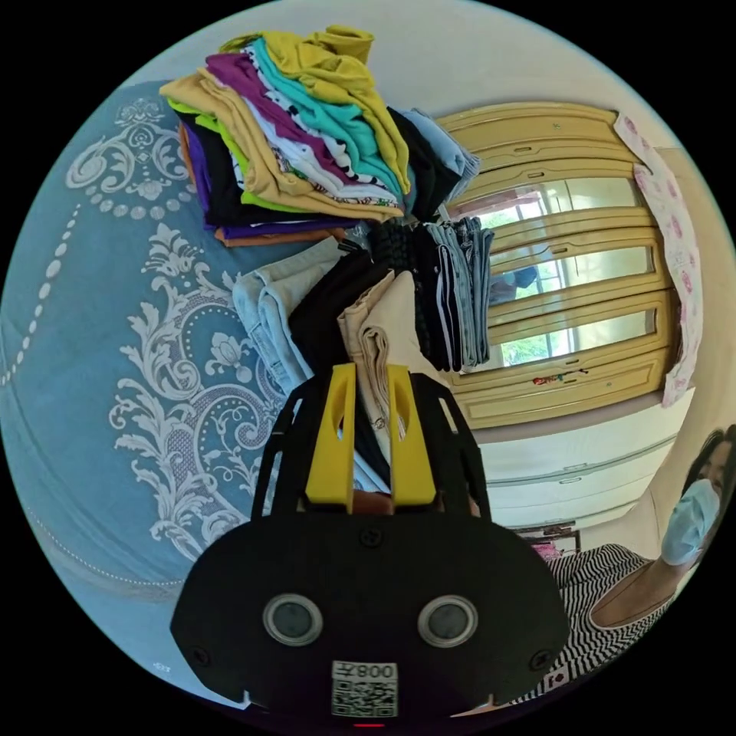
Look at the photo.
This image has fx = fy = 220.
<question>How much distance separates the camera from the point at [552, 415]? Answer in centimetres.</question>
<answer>117.7 centimetres</answer>
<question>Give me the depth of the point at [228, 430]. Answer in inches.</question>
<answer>7.7 inches</answer>
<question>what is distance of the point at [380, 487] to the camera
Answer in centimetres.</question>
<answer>33.1 centimetres</answer>
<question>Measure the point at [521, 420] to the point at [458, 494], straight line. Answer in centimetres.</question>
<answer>170.1 centimetres</answer>
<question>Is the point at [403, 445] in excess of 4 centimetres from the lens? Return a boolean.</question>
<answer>true</answer>
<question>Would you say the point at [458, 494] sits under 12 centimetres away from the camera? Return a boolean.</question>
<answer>true</answer>
